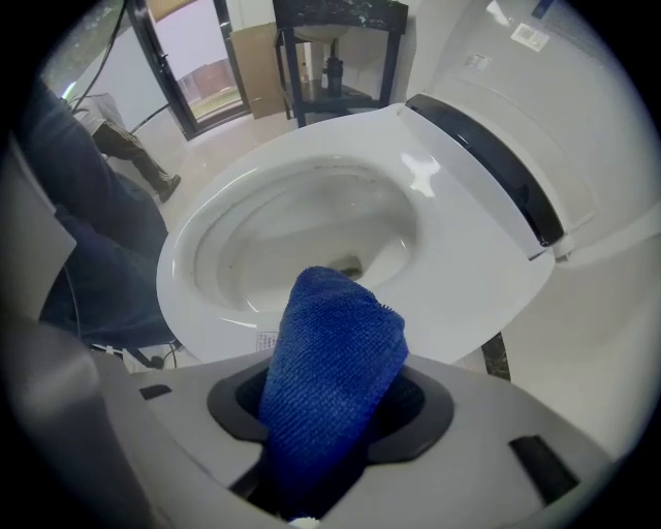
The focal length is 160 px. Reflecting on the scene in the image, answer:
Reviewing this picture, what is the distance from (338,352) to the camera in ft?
0.174

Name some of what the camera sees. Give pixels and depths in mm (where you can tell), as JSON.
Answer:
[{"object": "toilet seat", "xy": [470, 243]}, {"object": "blue cloth", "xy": [332, 377], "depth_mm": 49}]

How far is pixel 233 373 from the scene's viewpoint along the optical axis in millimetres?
52

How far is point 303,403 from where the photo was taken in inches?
1.71

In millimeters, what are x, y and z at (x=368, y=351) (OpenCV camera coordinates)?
(14, 35, 56)

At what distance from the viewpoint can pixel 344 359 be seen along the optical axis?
0.052m

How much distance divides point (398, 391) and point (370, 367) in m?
0.023

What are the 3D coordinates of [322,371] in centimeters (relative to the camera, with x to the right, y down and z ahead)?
(-0.3, 4.0, 5.0)

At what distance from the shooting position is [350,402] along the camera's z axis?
0.149 feet

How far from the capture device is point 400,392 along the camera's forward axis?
55mm

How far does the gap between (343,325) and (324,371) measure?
0.061 ft

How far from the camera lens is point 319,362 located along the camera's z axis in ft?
0.169

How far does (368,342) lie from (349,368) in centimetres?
1.2

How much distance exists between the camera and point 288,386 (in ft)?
0.158
